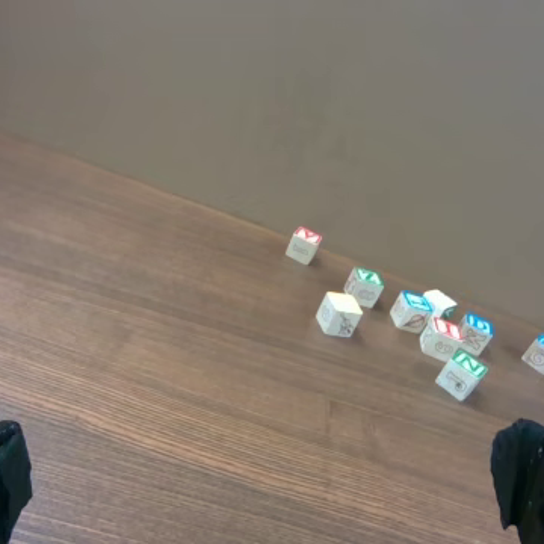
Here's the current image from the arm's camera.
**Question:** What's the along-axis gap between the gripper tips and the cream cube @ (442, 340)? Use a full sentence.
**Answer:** Projected onto the approach axis, the distance from the fingertips to the cream cube @ (442, 340) comes to 33.8 cm.

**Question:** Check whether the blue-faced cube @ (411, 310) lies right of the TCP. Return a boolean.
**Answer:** True

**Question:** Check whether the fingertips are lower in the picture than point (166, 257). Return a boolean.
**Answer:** True.

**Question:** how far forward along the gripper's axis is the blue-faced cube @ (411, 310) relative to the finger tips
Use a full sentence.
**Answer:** Moving straight along its axis, the tool tip reaches the level of the blue-faced cube @ (411, 310) after 37.4 cm.

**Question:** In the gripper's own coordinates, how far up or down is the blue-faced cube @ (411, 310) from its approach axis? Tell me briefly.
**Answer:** You'd move 18.9 cm down.

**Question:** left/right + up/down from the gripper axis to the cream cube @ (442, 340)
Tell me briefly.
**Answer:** Move 17.0 cm to the right and 20.2 cm down.

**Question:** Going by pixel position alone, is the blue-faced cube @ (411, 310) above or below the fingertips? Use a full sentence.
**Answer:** In the photo, the blue-faced cube @ (411, 310) is above the fingertips.

